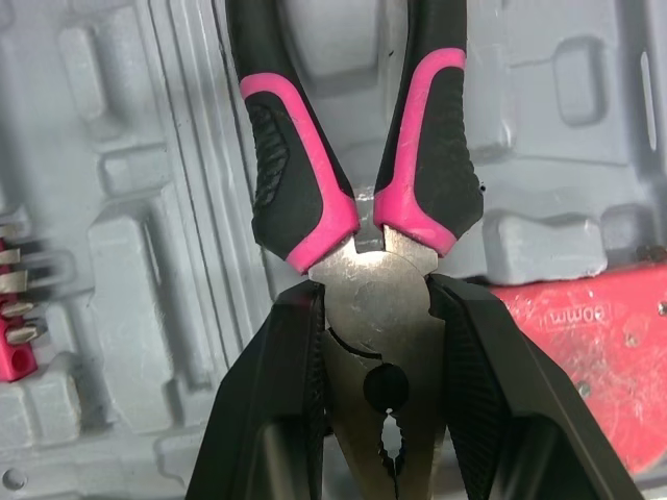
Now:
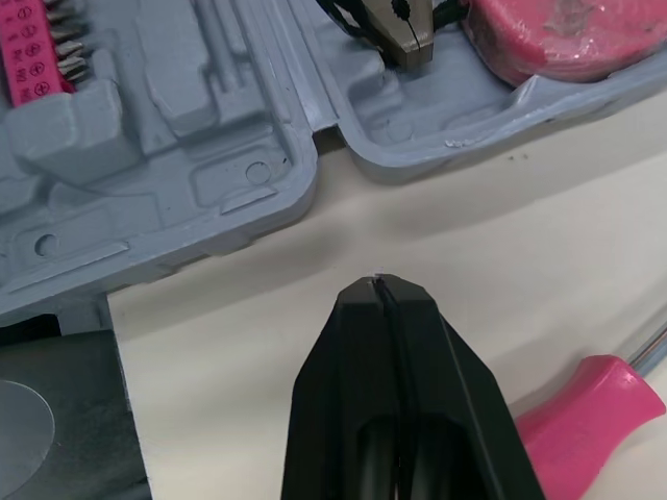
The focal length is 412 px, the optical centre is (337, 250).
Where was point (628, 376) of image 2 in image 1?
out of view
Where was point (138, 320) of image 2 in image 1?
out of view
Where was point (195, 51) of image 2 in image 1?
[158, 361]
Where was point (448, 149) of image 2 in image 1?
out of view
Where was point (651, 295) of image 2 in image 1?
out of view
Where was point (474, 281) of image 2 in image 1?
out of view
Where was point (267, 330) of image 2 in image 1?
out of view
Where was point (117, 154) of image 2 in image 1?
[77, 447]
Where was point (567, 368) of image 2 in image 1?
out of view
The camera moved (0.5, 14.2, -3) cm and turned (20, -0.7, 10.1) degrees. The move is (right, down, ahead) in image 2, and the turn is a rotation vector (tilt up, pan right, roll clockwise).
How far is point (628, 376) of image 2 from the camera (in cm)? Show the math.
Match in image 1: out of view, so can't triangulate
Depth: about 10.0 cm
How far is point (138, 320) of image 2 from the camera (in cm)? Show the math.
Match in image 1: out of view, so can't triangulate
Depth: about 12.3 cm
